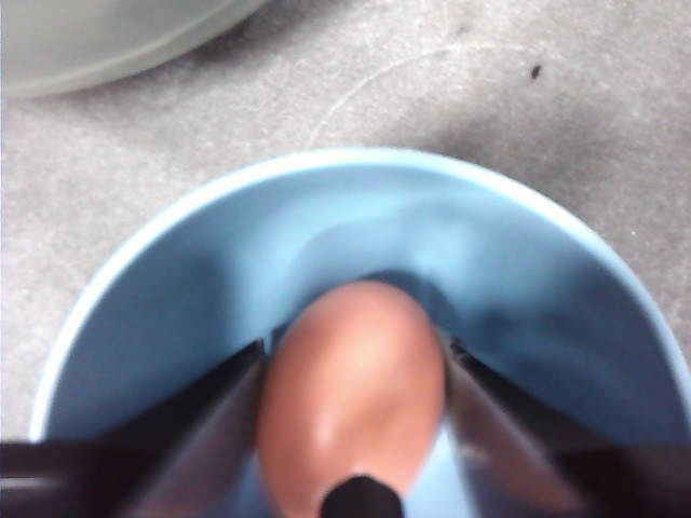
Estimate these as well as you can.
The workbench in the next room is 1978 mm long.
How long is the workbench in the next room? 1978 mm
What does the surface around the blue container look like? Grey and mottled
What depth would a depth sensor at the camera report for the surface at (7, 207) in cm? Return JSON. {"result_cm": 15.2}
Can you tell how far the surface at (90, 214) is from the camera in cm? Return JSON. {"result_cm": 15.0}
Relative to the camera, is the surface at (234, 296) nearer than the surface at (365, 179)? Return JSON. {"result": false}
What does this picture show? A gripper's fingers are on either side of a brown egg inside a blue bowl, which sits on a grey surface.
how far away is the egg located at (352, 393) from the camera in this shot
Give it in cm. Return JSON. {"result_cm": 10.1}
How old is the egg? The photo can't show how old the egg is.
